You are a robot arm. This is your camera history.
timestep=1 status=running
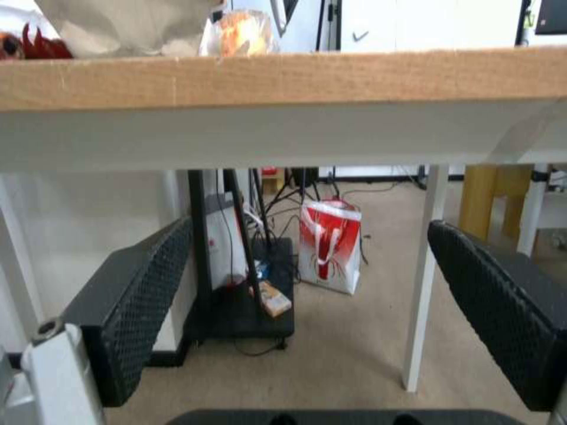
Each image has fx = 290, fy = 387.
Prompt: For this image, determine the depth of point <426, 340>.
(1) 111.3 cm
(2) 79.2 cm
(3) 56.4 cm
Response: 1

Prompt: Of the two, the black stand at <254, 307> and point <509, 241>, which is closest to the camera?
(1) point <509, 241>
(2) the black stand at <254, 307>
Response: 2

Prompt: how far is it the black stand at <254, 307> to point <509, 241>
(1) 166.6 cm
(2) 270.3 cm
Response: 1

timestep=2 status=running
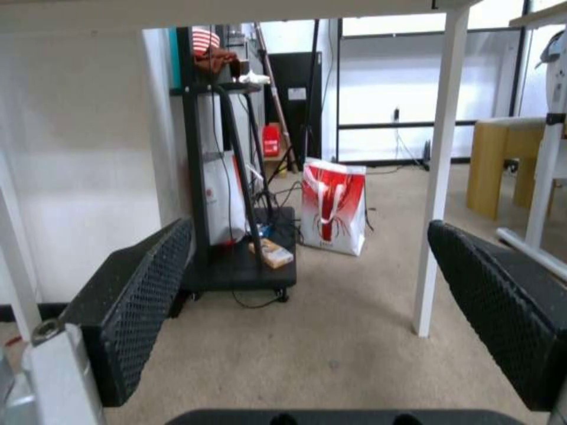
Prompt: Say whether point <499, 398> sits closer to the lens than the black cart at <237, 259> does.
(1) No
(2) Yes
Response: 2

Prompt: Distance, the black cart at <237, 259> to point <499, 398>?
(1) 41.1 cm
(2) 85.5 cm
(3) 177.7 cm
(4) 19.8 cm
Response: 2

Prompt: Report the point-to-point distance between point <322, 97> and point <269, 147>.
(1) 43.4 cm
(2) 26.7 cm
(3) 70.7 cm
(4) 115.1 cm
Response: 3

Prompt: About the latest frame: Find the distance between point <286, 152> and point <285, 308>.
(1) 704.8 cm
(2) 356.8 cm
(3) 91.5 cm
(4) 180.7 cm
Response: 4

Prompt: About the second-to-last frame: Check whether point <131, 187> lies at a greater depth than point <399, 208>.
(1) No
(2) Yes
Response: 1

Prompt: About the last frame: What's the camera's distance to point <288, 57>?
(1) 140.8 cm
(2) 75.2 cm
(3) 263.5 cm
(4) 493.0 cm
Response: 3

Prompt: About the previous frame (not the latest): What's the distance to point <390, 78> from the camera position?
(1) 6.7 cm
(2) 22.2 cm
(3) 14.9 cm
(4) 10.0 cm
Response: 3

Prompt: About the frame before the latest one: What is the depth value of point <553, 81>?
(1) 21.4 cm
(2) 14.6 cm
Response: 2

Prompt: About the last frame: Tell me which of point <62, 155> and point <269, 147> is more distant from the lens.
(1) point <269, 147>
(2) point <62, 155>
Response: 1

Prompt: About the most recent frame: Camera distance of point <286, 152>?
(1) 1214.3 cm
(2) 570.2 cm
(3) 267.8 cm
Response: 3

